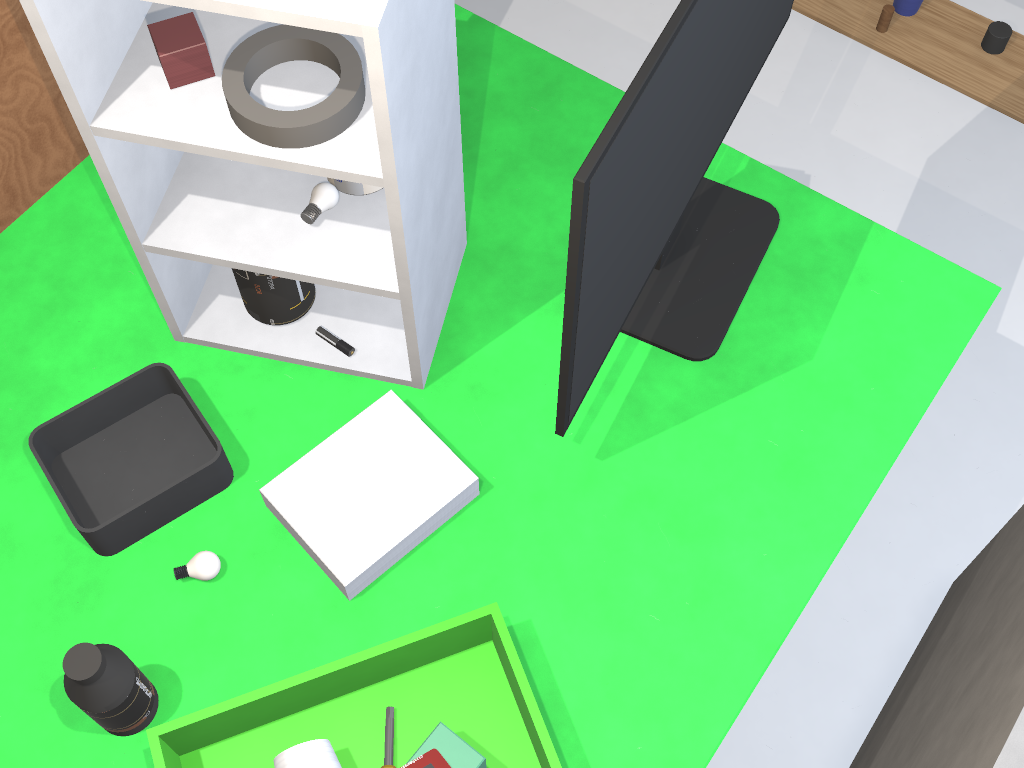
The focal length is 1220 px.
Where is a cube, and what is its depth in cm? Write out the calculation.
Pixel: (181, 50)
Opposite edges: (170, 18), (193, 82)
Apparent size = sqrt((193 - 170)^2 + (82 - 18)^2) = 68 px
Real size ≈ 5.1 cm
Depth = focal length * real size / apparent size = 1220 * 5.1 / 68 = 91.5 cm
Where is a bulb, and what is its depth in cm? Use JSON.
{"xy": [320, 201], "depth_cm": 109.7}
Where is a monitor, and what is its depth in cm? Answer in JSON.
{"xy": [655, 193], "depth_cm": 102.0}
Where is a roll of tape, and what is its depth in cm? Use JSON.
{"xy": [302, 121], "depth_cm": 93.3}
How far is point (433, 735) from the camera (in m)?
1.001
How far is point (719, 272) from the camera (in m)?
1.277
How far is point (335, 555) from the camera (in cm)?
109.2
